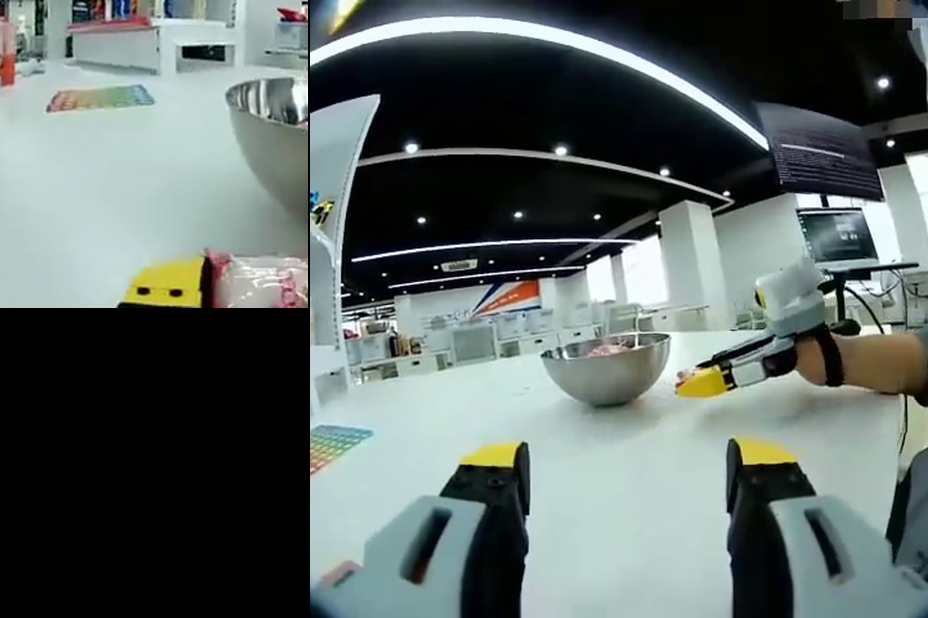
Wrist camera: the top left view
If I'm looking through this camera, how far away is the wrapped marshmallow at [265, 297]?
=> ~88 millimeters
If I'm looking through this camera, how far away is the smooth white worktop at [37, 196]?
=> ~286 millimeters
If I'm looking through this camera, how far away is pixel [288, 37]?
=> ~2502 millimeters
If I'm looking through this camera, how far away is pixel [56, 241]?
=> ~223 millimeters
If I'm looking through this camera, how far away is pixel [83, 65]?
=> ~1308 millimeters
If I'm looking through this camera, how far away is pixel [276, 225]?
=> ~218 millimeters
